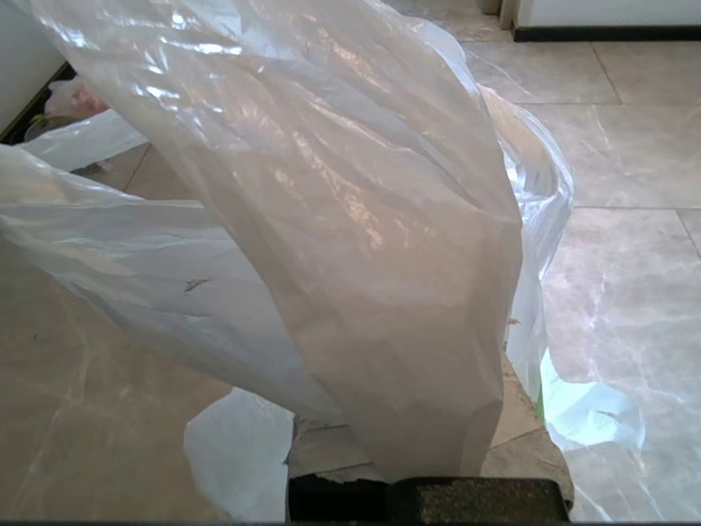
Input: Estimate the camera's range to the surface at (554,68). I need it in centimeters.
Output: Roughly 147.0 cm from the viewpoint.
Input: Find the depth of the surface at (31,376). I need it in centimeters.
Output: Estimated at 86.2 cm.
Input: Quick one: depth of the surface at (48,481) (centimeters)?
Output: I'd estimate 73.8 cm.
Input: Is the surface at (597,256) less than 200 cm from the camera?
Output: yep
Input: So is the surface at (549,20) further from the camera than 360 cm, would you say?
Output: nope
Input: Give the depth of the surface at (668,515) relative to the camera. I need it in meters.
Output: Close to 0.624 m.
